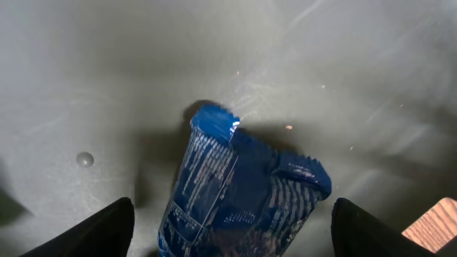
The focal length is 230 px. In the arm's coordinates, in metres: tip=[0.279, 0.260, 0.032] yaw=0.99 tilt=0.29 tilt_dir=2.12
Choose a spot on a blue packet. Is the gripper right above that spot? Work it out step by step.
Blue packet: pixel (251, 188)
Spot straight below the gripper: (227, 211)
Error right in the image ≈ 0.008 m
Error up in the image ≈ 0.015 m
Image right, in the arm's axes = (cos(yaw), sin(yaw)) = (cos(0.99), sin(0.99)) = (0.549, 0.836)
Image up, in the arm's axes = (-sin(yaw), cos(yaw)) = (-0.836, 0.549)
Move = error right * image right + error up * image up = 0.008 * (0.549, 0.836) + 0.015 * (-0.836, 0.549) = (-0.008, 0.015) m
New position = tip + move = (0.279, 0.260) + (-0.008, 0.015) = (0.271, 0.275) m
Distance to move = sqrt((-0.008)^2 + 0.015^2) = 0.017 m
Lined up (within 0.02 m)? 0.017 < 0.02, so yes
